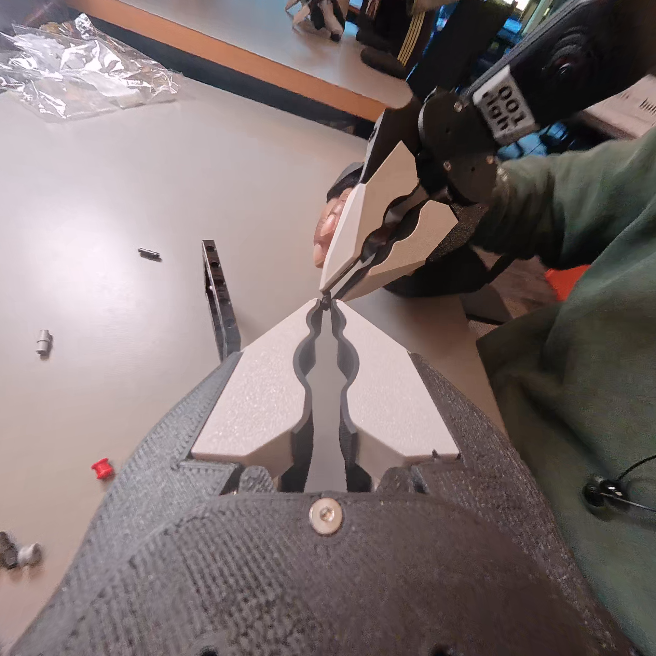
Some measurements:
Of pixel (362, 385) and pixel (406, 13), which lies nearer to the camera? Answer in a sentence.
Pixel (362, 385) is the nearer one.
depth from camera for pixel (206, 455)
Answer in a sentence.
It's 6.4 centimetres away.
Please verify whether the lens is less than 30 centimetres from pixel (277, 146). Reply YES or NO.
NO
Where along the depth axis is pixel (458, 76), counting from the camera? Answer in a sentence.
The depth is 81.0 centimetres.
Depth of pixel (142, 47) from the viewer? Answer in a sentence.
I'd estimate 48.4 centimetres.
